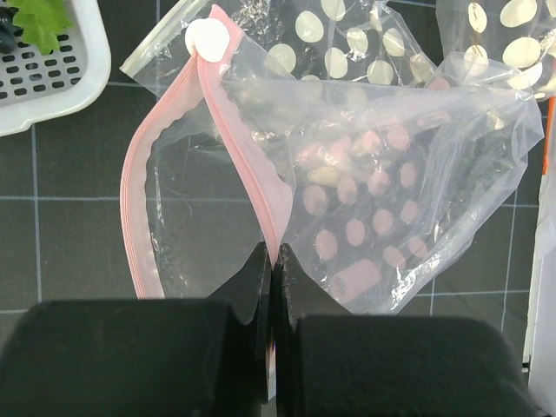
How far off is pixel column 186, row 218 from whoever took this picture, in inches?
13
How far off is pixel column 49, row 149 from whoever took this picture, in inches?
12
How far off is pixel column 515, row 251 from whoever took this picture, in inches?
17
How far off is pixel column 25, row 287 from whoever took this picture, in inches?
12
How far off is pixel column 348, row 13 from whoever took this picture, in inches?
13
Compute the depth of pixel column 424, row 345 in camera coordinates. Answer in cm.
3
